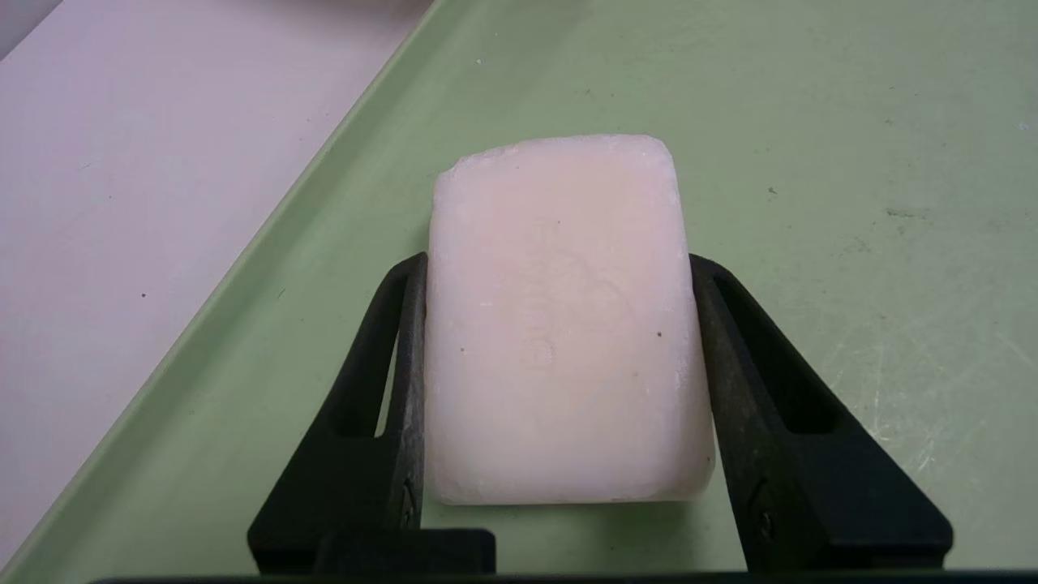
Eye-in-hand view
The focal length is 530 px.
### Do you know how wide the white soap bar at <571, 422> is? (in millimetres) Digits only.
55

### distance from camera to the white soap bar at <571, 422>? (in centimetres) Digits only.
10.0

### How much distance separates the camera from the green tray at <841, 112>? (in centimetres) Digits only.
15.4

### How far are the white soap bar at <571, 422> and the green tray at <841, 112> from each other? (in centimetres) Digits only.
12.8

